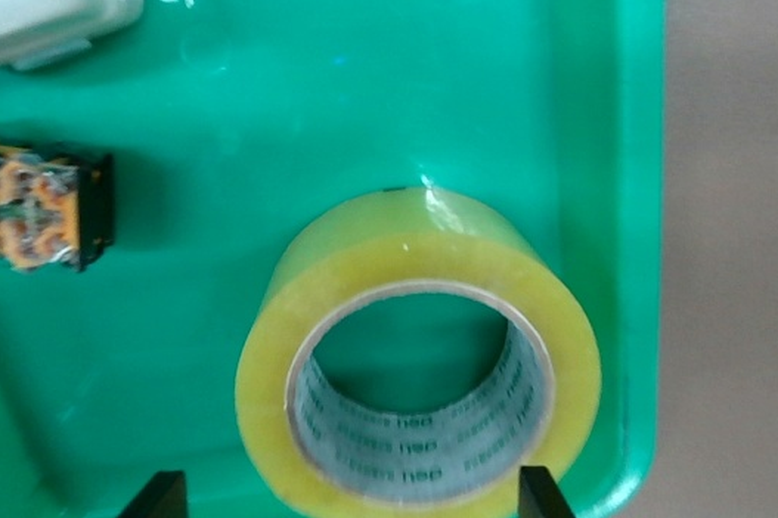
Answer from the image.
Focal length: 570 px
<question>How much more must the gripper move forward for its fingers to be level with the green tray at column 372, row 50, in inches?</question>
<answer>0.9in</answer>
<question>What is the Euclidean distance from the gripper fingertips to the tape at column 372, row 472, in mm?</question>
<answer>39mm</answer>
